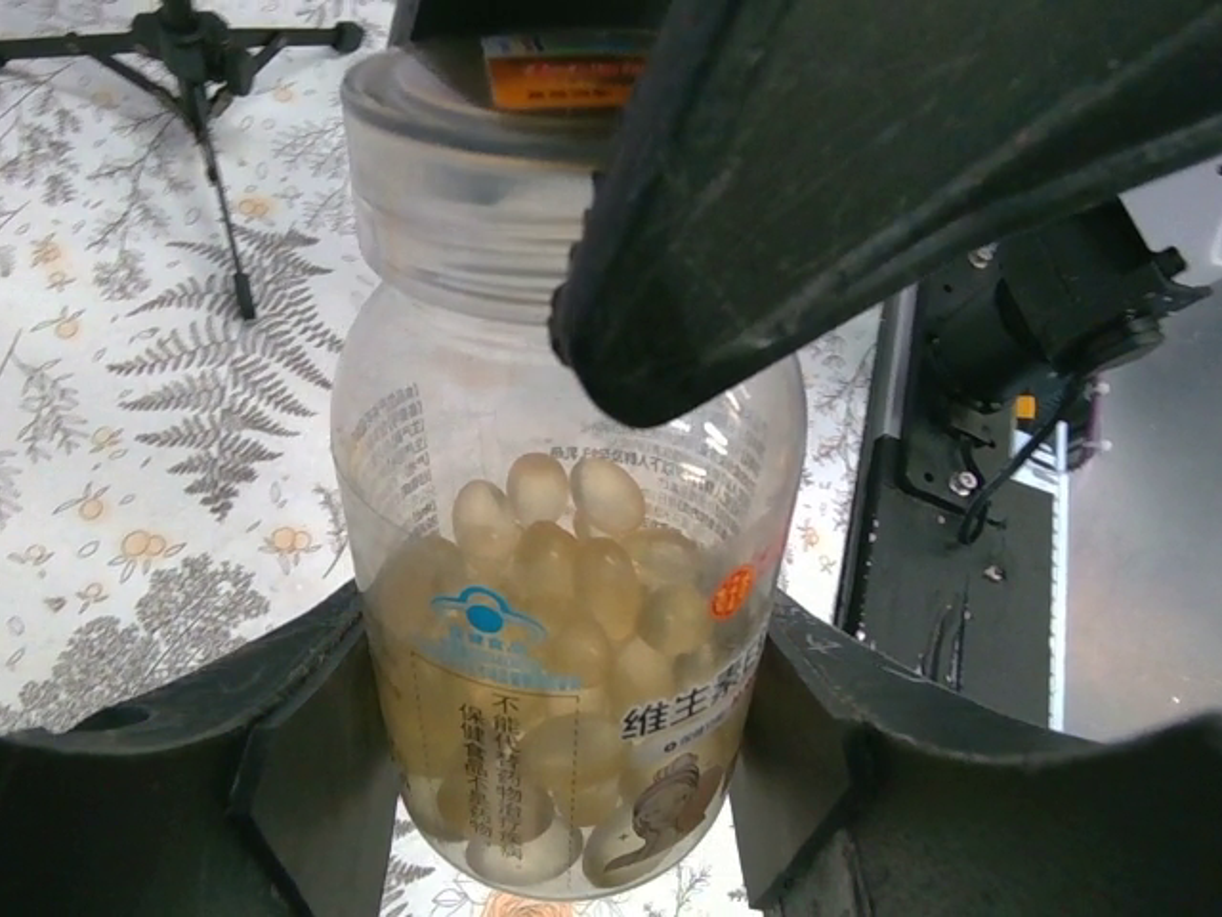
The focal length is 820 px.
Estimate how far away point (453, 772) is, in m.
0.097
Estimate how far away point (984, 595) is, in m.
0.456
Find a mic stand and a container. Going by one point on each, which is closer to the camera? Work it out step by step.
Mic stand: at (170, 42), depth: about 36.2 cm
Container: at (569, 539), depth: about 7.7 cm
Depths: 7.7 < 36.2
Answer: container
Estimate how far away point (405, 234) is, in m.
0.069
